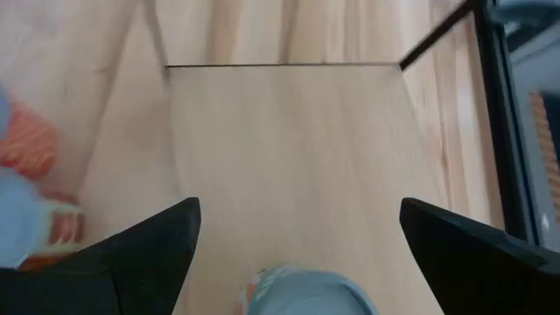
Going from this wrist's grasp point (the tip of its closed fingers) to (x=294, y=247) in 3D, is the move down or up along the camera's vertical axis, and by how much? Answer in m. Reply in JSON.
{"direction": "down", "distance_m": 0.040}

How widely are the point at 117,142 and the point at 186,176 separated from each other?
8.2cm

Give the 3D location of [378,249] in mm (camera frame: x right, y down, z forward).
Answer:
(72, 65, 203)

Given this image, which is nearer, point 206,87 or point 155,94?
point 206,87

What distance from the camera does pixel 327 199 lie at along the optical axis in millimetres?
204

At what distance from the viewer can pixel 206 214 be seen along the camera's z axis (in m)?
0.182

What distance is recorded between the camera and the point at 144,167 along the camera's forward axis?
22.4 centimetres

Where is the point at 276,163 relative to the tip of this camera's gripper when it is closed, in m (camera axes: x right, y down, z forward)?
(-0.011, -0.016, 0.093)

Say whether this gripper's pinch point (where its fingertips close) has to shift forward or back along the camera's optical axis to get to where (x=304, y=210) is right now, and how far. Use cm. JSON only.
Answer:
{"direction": "forward", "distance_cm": 8.8}

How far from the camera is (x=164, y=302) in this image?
0.081 meters

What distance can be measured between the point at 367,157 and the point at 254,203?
95 millimetres

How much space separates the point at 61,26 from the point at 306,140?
230 millimetres

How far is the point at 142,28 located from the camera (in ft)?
0.839

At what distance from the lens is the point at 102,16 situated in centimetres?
25.0

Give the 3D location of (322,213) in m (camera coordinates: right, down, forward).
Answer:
(0.031, 0.038, 0.200)

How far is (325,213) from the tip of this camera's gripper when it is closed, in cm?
9.6

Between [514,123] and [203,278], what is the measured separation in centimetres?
35.2

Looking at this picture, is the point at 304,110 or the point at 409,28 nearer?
the point at 304,110

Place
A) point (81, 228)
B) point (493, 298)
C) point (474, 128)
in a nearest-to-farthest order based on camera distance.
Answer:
point (493, 298) → point (81, 228) → point (474, 128)

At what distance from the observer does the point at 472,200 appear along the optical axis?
28.8 centimetres

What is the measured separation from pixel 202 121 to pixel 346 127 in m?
0.110

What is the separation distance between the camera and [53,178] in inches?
8.14

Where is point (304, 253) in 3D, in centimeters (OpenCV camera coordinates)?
(1.8, 6.3, 19.0)

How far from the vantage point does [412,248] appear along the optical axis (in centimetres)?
9.9

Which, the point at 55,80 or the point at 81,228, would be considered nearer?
the point at 81,228

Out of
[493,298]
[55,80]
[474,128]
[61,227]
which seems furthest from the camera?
[474,128]
